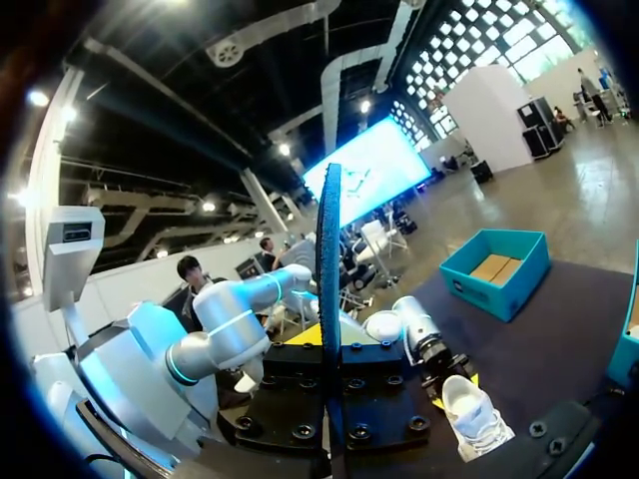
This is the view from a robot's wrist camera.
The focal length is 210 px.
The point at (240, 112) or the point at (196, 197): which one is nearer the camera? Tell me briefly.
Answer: It's the point at (240, 112).
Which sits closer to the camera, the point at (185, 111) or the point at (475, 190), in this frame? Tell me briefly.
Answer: Pretty sure it's the point at (185, 111).
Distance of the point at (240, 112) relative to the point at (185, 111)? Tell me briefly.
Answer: ~145 cm
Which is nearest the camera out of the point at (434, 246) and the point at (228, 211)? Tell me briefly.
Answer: I'd say the point at (434, 246).
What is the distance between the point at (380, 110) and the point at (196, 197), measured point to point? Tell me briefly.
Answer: ~698 cm
